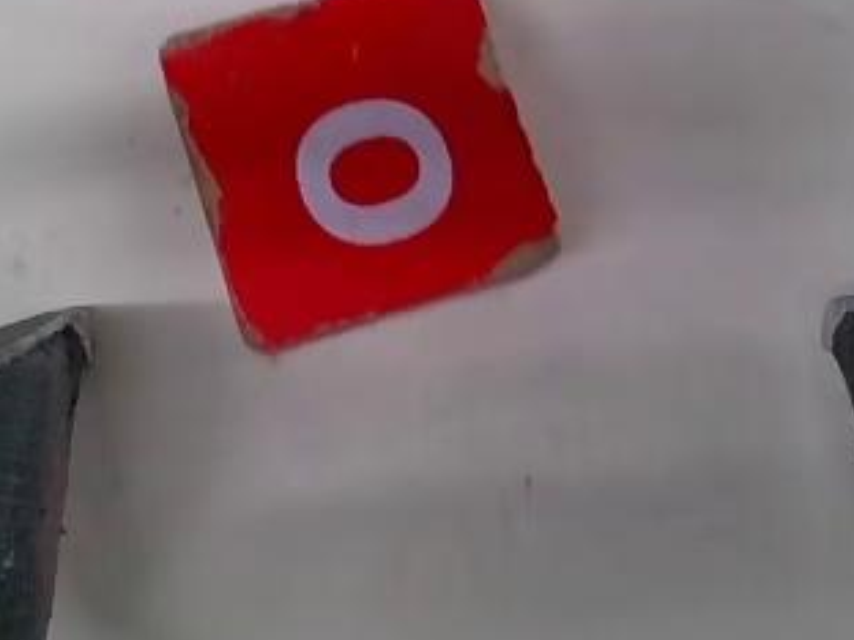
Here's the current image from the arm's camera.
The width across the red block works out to 32 mm.
